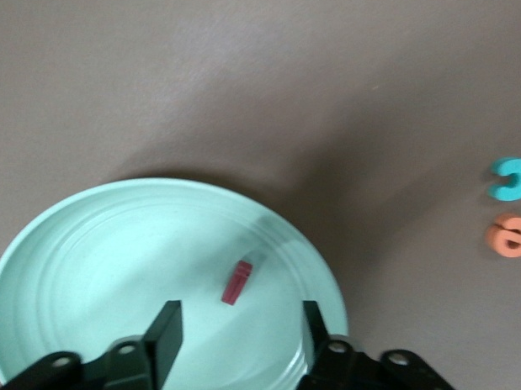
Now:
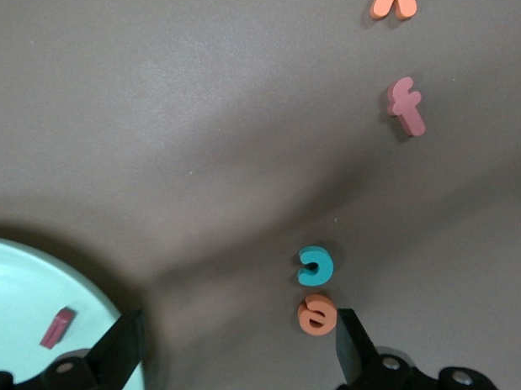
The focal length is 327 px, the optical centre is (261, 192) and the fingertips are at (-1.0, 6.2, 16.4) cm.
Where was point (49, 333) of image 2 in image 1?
[231, 288]
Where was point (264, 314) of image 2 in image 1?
[449, 242]
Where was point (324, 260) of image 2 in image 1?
out of view
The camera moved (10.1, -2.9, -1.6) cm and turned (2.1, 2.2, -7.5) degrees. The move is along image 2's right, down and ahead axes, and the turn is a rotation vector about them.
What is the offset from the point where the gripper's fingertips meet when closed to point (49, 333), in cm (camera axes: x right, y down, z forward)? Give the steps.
Same point in image 1: (231, 288)
Lens distortion: small
With the camera's turn undone = (231, 288) rotated by (-2.1, -2.2, 7.5) degrees = (205, 296)
Parallax in x = 205 - 49 = 156 px
Pixels from centre = 205 - 261 = -56 px
Depth = (focal length * move right - pixels from centre * move ahead) / parallax = (327 * 10.1 - (-56) * (-1.6)) / 156 = (3302.7 - 89.6) / 156 = 3213.1 / 156 = 20.6 cm
Right of the camera ≈ -13.6 cm
Down from the camera ≈ 9.0 cm
From the fingertips = (right, down, depth) - fingertips = (-13.6, 9.0, 20.6) - (-1.0, 6.2, 16.4) = (-12.6, 2.8, 4.2) cm
Would the fingertips close on that exact spot? no
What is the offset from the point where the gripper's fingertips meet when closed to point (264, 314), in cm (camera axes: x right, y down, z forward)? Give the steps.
Same point in image 1: (449, 242)
Lens distortion: small
With the camera's turn undone = (449, 242) rotated by (-2.1, -2.2, 7.5) degrees = (425, 276)
Parallax in x = 425 - 264 = 161 px
Pixels from centre = 425 - 261 = 164 px
Depth = (focal length * move right - pixels from centre * move ahead) / parallax = (327 * 10.1 - 164 * (-1.6)) / 161 = (3302.7 - (-262.4)) / 161 = 3565.1 / 161 = 22.1 cm
Right of the camera = (x - centre x) * depth / focal length = (264 - 261) * 22.1 / 327 = 0.2 cm
Down from the camera = (y - centre y) * depth / focal length = (314 - 192) * 22.1 / 327 = 8.2 cm
From the fingertips = (right, down, depth) - fingertips = (0.2, 8.2, 22.1) - (-1.0, 6.2, 16.4) = (1.2, 2.0, 5.7) cm
Would the fingertips close on that exact spot? no
